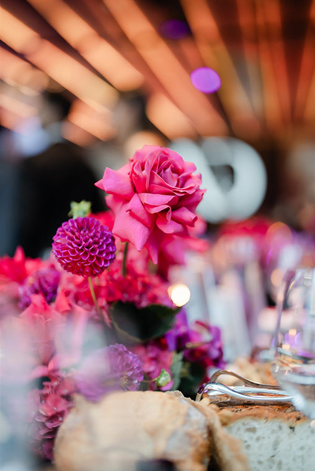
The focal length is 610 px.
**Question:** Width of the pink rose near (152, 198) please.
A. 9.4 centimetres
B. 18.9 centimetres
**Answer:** A

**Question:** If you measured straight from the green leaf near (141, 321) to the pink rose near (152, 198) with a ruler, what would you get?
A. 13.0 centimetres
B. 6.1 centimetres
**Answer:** A

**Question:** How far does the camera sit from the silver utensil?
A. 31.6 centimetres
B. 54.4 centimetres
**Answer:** B

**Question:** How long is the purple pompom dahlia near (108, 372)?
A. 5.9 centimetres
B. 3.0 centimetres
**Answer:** A

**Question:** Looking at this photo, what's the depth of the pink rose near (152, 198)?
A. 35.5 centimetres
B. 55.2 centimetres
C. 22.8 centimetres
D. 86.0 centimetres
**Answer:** B

